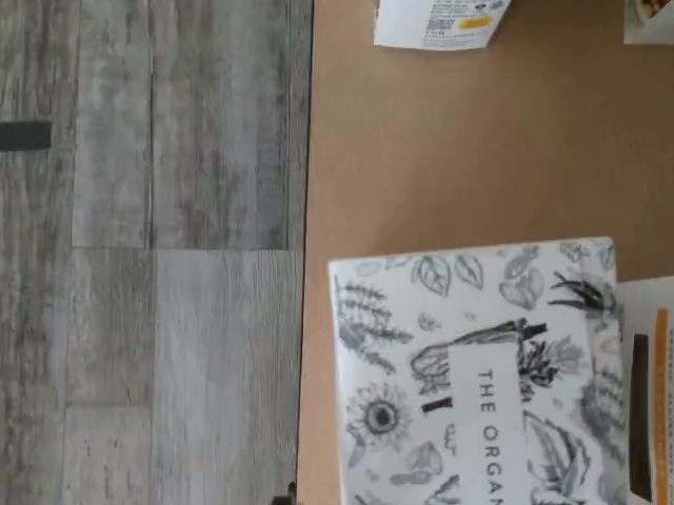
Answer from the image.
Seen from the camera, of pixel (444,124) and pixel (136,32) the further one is pixel (136,32).
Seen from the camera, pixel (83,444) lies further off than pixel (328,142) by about 65 millimetres.
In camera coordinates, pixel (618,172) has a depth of 325 millimetres.
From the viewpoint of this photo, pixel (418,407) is 137 millimetres away.
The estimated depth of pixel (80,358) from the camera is 396 millimetres.
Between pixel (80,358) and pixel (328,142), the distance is 208 millimetres.
